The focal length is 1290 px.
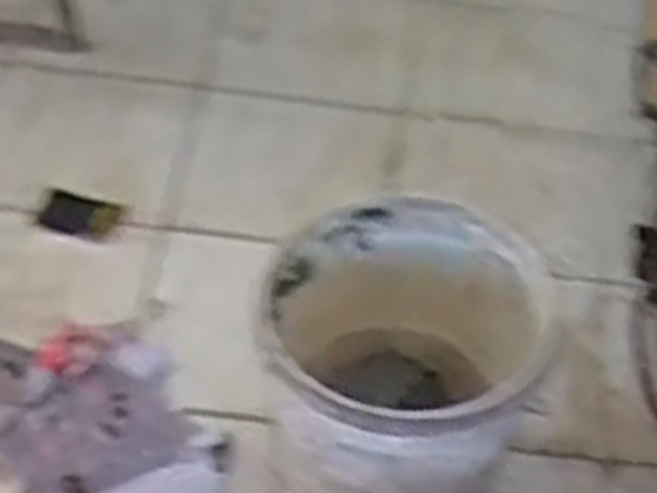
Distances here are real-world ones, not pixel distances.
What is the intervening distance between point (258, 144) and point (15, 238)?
1.509 feet

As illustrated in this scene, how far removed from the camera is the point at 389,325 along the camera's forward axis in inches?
57.32

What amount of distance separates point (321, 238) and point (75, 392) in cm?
38.2

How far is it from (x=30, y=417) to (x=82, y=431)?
6.3 centimetres

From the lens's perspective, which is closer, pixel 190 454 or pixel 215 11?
pixel 190 454

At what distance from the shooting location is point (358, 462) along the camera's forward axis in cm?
124.7

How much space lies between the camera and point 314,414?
4.002 ft

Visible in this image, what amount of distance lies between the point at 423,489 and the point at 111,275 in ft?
1.858

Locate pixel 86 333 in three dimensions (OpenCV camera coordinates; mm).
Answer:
(-297, 109, 1603)

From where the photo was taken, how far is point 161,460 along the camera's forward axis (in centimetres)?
149.7

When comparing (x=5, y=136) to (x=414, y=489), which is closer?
(x=414, y=489)

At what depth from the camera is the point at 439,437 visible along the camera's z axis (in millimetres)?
1225

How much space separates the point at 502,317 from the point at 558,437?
231 mm

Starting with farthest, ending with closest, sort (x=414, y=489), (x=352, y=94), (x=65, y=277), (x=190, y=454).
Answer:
(x=352, y=94), (x=65, y=277), (x=190, y=454), (x=414, y=489)

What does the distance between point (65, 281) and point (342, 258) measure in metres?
0.424

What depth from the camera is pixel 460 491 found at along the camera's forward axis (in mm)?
1324

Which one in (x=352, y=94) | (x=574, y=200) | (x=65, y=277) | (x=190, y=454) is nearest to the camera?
(x=190, y=454)

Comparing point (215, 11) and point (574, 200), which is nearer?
point (574, 200)

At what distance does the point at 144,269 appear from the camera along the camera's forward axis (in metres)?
1.672

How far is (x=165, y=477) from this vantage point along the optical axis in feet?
4.860

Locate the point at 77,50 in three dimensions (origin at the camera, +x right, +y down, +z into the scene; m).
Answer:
(-0.370, -0.287, 1.978)

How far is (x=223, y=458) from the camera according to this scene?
149.9 centimetres

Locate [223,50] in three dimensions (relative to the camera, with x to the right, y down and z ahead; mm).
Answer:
(-165, -307, 2104)
